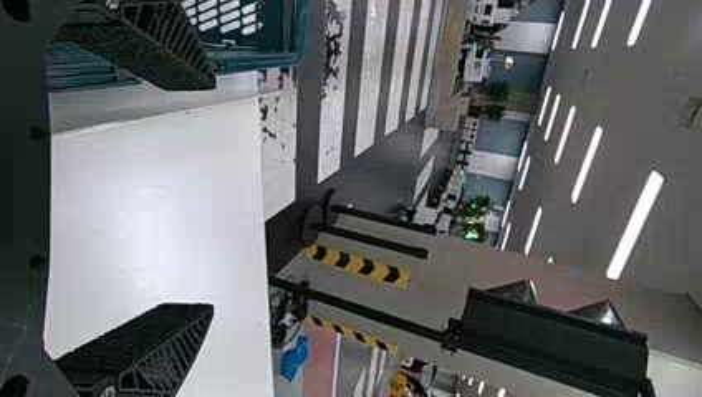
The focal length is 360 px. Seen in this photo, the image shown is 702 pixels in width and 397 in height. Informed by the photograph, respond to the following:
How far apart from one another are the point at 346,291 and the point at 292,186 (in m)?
0.970

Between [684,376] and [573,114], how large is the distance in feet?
21.660

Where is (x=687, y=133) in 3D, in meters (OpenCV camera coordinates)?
(2.912, -0.552, 3.080)

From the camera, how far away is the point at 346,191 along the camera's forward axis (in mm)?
3338

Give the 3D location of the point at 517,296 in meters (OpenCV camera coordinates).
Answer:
(0.806, 0.487, 1.732)

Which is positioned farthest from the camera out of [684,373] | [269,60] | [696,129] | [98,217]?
[696,129]

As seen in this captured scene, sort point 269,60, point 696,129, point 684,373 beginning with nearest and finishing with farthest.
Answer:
point 269,60 < point 684,373 < point 696,129

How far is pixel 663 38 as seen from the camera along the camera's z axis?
13.174 feet

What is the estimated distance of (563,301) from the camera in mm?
2379

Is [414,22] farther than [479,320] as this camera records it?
Yes

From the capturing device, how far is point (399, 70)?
406.0cm

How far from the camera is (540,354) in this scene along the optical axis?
5.107ft

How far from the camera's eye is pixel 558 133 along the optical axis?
8361 millimetres

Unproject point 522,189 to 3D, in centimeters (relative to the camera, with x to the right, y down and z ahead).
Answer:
(545.3, -23.7, 1140.5)

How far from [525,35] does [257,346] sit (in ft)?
49.697

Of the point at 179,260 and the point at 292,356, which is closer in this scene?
the point at 179,260

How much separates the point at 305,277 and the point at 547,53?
1373.9 cm

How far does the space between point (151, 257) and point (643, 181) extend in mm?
4616

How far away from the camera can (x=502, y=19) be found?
8450 mm

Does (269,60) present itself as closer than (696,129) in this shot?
Yes

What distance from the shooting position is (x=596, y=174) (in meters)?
5.123

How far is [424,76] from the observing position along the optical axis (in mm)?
5460

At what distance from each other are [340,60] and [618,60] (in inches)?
198.54
